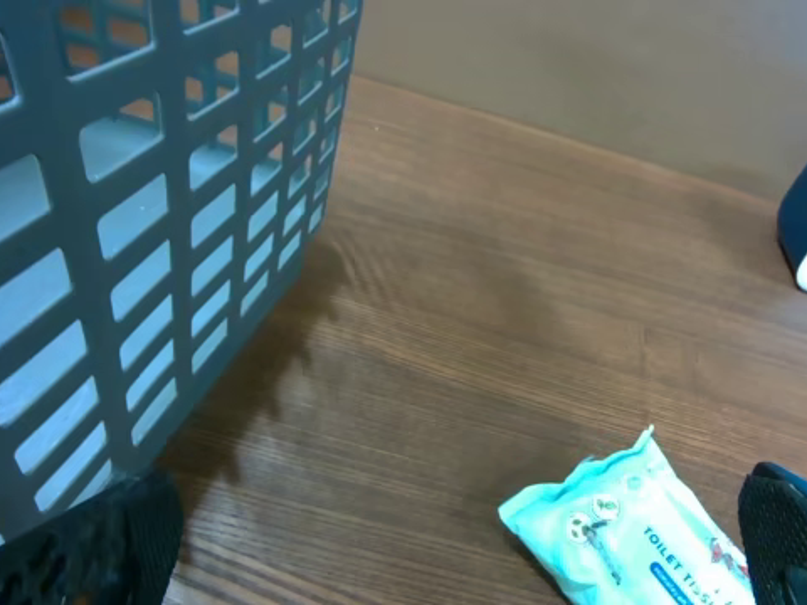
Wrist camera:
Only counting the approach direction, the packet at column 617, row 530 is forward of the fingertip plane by 3.4 inches.
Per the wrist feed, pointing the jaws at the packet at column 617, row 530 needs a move down.
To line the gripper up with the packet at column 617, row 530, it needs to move 2.5 inches right.
